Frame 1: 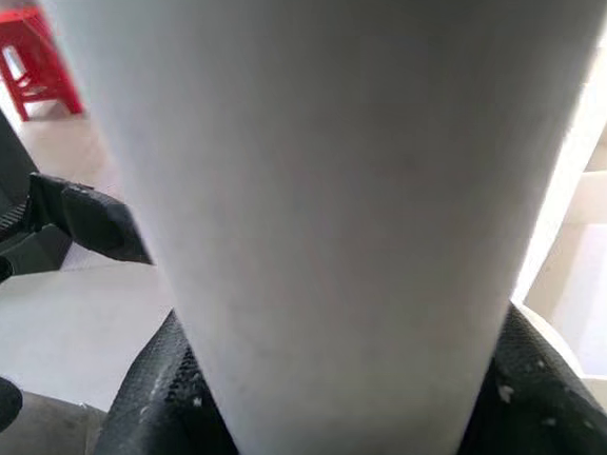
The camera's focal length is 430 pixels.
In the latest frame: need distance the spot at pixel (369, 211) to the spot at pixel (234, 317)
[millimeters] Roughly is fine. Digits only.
22
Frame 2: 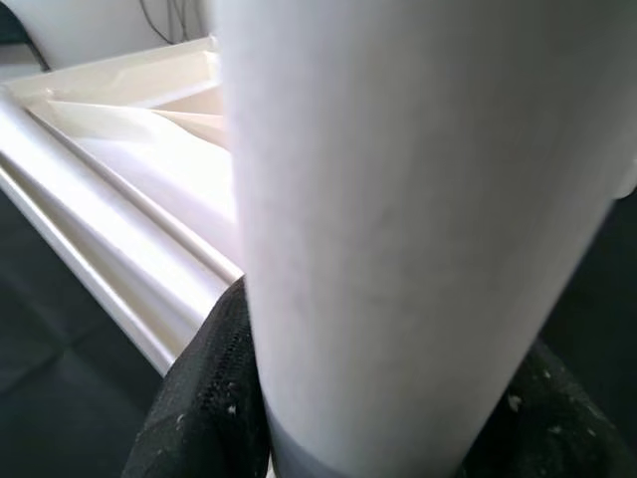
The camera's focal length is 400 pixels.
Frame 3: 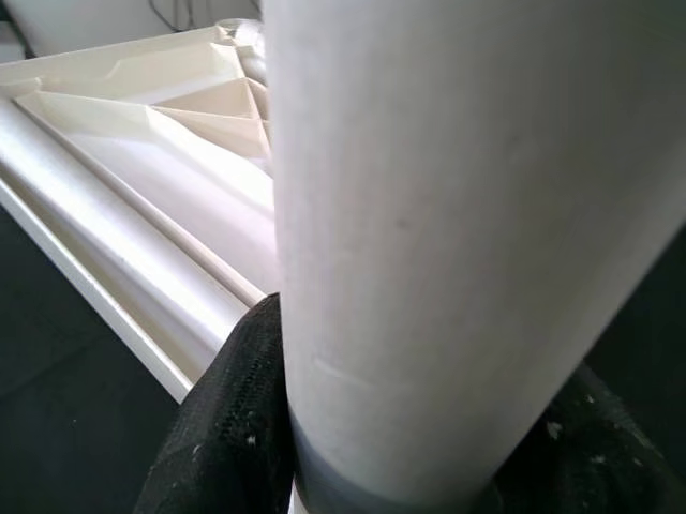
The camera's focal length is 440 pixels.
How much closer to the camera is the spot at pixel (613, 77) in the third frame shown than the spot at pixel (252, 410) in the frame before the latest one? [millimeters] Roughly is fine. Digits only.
23
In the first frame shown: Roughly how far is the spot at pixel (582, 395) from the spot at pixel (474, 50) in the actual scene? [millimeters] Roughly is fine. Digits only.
51
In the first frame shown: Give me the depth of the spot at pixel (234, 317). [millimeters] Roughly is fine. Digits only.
54
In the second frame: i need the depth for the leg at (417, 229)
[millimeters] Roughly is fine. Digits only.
49
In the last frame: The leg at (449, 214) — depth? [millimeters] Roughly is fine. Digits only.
47
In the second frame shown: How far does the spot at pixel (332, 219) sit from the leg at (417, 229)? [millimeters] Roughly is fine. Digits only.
11
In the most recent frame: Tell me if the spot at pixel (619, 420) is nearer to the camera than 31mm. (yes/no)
No
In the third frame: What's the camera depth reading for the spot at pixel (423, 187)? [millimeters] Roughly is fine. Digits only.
46
